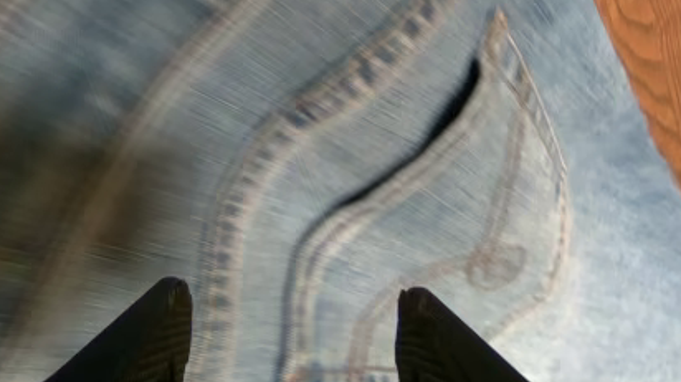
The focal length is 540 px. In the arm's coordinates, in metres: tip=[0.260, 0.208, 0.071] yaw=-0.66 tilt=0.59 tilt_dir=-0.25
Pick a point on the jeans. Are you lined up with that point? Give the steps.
Jeans: at (271, 96)
Going straight down, the gripper lands at: (154, 176)
Offset right in the image ≈ 0.040 m
Offset up in the image ≈ 0.021 m
Image right, in the arm's axes = (cos(yaw), sin(yaw)) = (cos(-0.66), sin(-0.66)) = (0.790, -0.613)
Image up, in the arm's axes = (-sin(yaw), cos(yaw)) = (0.613, 0.790)
Move = offset right × image right + offset up × image up = 0.040 × (0.790, -0.613) + 0.021 × (0.613, 0.790) = (0.044, -0.008) m
New position = tip + move = (0.260, 0.208) + (0.044, -0.008) = (0.304, 0.200) m
Distance to move = √(0.044² + (-0.008)²) = 0.045 m
Lined up (within 0.02 m)? 0.045 ≥ 0.02, so no
